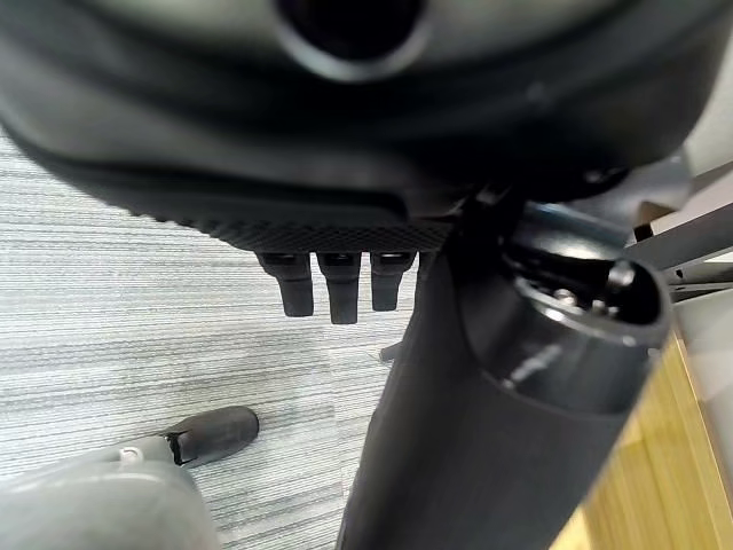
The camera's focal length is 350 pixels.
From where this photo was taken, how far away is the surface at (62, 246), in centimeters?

around 48 centimeters

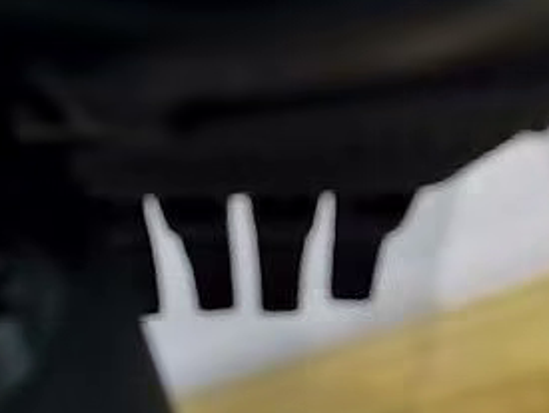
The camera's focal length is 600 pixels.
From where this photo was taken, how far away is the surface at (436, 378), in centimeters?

around 24 centimeters

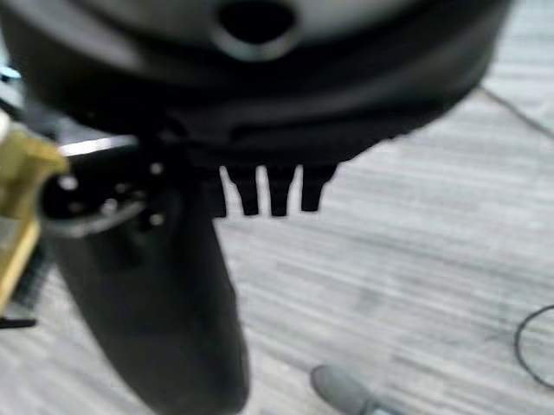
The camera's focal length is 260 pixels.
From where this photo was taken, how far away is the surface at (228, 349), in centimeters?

around 7 centimeters

